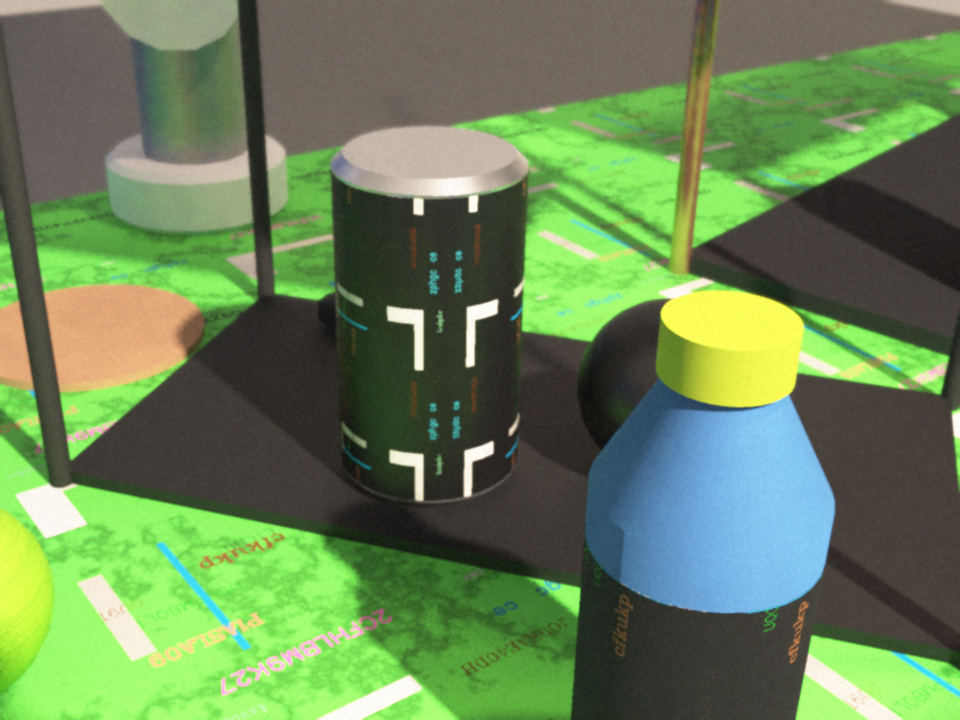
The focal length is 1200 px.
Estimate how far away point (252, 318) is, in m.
0.56
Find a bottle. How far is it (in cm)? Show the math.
Location: (705, 528)
Edge pixels: (587, 500), (832, 518)
Size in pixels = √((832 − 587)² + (518 − 500)²) = 246 px
True size ≈ 5.4 cm
Depth = focal length × true size ÷ size in pixels = 1200 × 5.4 ÷ 246 = 26.3 cm
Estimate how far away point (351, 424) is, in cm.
42.5
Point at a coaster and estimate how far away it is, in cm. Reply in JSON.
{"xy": [104, 336], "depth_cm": 54.7}
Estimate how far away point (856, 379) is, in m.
0.53
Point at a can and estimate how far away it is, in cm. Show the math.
Location: (429, 310)
Edge pixels: (429, 126), (429, 505)
Size in pixels = 505 − 126 = 379 px
True size ≈ 13.3 cm
Depth = focal length × true size ÷ size in pixels = 1200 × 13.3 ÷ 379 = 42.1 cm
